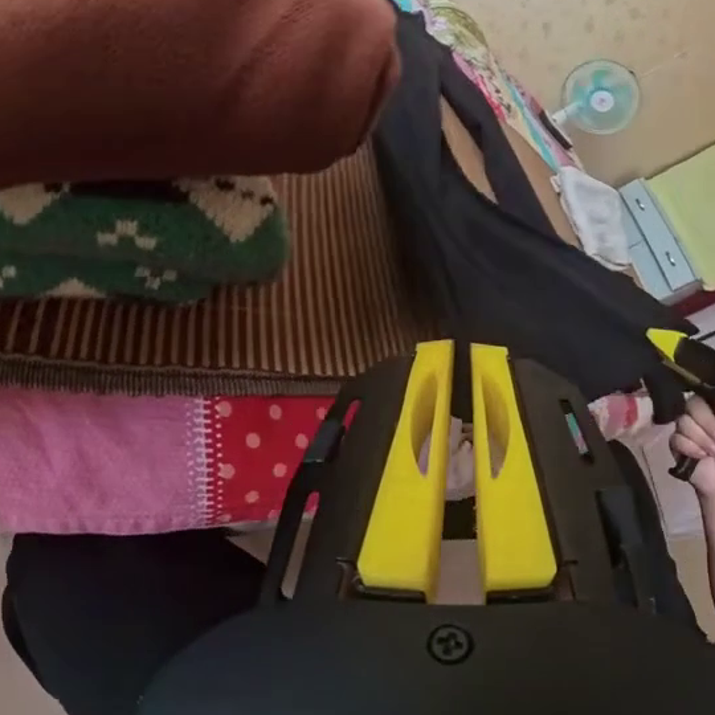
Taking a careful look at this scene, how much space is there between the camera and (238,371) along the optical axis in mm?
235

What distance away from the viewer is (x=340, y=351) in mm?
280

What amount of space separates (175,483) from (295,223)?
21.7 centimetres

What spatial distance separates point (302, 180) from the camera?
0.336m

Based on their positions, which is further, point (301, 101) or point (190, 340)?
point (190, 340)

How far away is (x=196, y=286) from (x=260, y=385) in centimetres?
7.2

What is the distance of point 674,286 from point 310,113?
2822mm

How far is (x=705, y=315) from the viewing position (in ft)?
6.533

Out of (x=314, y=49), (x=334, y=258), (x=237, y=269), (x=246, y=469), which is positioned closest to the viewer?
(x=314, y=49)

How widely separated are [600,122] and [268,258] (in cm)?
210.6

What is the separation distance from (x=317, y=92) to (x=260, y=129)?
0.019 m

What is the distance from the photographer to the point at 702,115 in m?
1.510

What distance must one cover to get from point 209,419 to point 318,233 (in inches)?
7.10

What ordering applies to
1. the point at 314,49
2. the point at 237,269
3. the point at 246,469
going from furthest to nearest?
the point at 246,469 > the point at 237,269 > the point at 314,49

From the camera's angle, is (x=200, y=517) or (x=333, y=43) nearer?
(x=333, y=43)

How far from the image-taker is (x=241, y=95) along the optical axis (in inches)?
3.44

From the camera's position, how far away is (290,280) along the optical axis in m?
0.284

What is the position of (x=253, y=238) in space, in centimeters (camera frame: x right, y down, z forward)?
(-4.7, -5.0, 15.9)

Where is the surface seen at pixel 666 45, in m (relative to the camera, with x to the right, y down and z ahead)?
(1.599, -1.860, 1.158)

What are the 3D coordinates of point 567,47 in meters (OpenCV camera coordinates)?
(0.977, -1.685, 1.348)

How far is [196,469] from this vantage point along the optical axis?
0.209 meters

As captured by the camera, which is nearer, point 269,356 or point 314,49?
point 314,49

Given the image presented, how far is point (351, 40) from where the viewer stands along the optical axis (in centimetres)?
8.7
